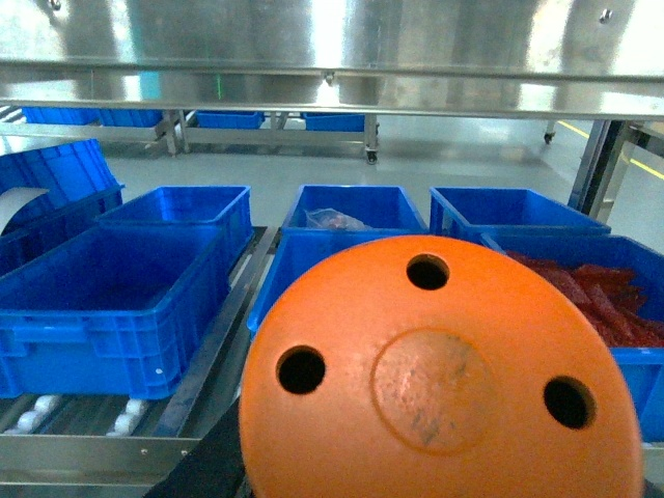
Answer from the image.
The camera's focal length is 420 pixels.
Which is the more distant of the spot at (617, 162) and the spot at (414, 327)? The spot at (617, 162)
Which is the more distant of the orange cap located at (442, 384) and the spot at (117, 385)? The spot at (117, 385)
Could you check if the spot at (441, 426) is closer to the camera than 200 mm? Yep
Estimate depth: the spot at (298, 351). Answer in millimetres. Around 78 mm
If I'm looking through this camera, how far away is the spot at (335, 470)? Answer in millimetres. Around 67 mm
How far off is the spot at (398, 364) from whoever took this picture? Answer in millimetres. Around 74 mm
